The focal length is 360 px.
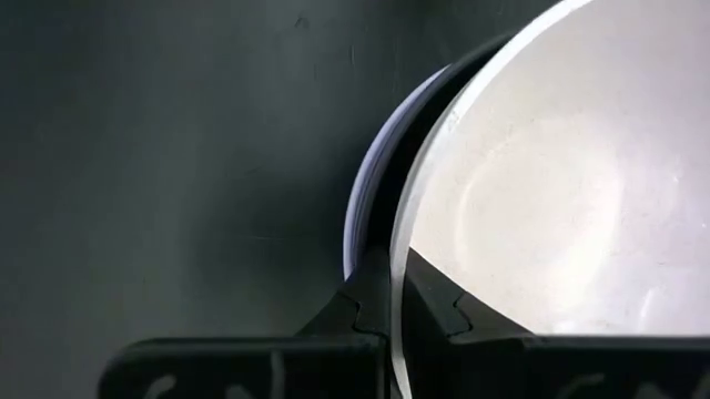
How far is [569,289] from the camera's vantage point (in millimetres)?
136

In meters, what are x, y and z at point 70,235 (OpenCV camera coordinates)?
(-0.134, 0.015, 0.165)

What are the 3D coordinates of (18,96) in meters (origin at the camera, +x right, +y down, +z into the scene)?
(-0.152, -0.048, 0.160)

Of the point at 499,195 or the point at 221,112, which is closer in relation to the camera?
the point at 499,195

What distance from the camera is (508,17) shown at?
0.208 meters

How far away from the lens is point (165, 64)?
171mm

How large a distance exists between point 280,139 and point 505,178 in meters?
0.111

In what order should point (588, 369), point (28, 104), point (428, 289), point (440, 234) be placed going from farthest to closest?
point (28, 104) → point (440, 234) → point (428, 289) → point (588, 369)

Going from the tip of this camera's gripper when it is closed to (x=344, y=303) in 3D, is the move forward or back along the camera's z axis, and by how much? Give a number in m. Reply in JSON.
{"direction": "back", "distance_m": 0.040}

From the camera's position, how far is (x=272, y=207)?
0.602 feet

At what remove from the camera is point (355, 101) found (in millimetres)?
191

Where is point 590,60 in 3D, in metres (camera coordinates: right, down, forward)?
(0.071, -0.044, 0.108)

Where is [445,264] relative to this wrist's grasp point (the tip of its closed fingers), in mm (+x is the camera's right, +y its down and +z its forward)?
(20, 2, 14)

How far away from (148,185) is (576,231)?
7.37 inches

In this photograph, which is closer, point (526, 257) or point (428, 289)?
point (428, 289)

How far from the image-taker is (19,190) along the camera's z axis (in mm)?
160

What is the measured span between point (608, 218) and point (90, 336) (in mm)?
230

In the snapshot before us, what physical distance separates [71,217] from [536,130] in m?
0.200

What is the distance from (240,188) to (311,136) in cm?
4.5

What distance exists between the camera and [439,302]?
0.070 metres

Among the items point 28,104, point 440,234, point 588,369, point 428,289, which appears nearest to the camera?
point 588,369

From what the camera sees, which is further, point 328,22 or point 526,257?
point 328,22

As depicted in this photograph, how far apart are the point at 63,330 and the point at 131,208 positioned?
0.064 meters

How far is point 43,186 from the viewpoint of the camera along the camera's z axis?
6.39 inches

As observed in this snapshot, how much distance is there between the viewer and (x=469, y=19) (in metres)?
0.203

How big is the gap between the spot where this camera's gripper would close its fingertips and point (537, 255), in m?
0.061

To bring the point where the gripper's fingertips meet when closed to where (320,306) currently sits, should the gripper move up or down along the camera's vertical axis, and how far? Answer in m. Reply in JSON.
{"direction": "down", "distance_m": 0.036}
